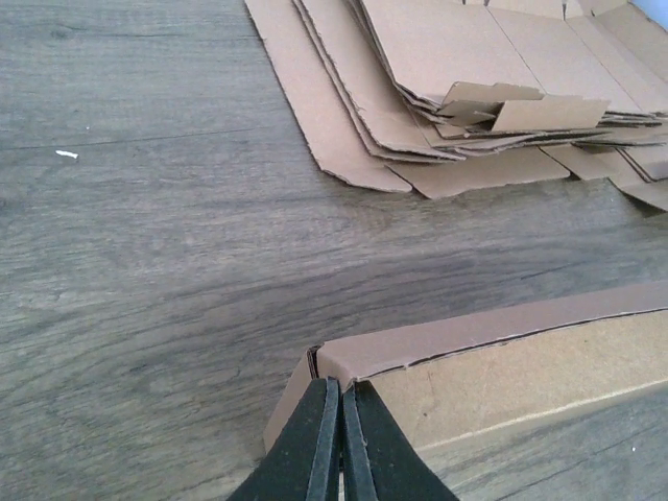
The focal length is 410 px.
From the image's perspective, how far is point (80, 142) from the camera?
291mm

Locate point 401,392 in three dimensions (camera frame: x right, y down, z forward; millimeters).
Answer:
(16, 36, 105)

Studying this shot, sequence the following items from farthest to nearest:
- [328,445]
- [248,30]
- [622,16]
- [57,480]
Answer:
[622,16] > [248,30] > [57,480] > [328,445]

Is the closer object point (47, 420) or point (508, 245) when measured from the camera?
point (47, 420)

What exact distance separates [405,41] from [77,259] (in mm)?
364

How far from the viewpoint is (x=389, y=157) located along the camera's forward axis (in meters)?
0.33

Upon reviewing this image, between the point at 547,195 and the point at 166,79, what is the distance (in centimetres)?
35.6

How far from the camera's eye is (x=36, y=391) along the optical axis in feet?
0.66

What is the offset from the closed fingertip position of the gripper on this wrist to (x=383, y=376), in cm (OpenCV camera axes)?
(1.1, -0.3, 1.0)

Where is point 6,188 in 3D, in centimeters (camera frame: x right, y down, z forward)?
(-21.1, -4.2, 25.8)

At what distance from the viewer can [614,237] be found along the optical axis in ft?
1.21

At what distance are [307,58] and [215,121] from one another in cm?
13.0

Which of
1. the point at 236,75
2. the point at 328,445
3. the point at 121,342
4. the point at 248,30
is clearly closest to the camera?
the point at 328,445

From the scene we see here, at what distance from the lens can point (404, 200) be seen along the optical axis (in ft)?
1.09

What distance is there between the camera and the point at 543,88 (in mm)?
446

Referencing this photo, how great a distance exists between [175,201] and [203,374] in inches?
4.83

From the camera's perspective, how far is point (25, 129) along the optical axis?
0.937 feet

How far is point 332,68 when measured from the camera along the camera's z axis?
39.5cm

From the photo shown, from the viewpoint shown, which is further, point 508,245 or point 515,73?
point 515,73

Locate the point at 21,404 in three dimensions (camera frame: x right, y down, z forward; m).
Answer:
(-0.154, 0.073, 0.197)

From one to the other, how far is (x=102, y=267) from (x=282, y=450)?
8.94 inches

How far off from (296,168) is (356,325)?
0.14 metres

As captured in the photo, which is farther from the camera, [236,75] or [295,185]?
[236,75]

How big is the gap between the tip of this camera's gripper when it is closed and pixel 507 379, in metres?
0.05

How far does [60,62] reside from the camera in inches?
12.99

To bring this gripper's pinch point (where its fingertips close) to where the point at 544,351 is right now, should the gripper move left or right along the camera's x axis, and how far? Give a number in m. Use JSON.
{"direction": "right", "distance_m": 0.060}

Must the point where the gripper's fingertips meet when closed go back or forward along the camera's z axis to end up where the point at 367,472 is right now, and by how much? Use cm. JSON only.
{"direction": "back", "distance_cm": 3.9}
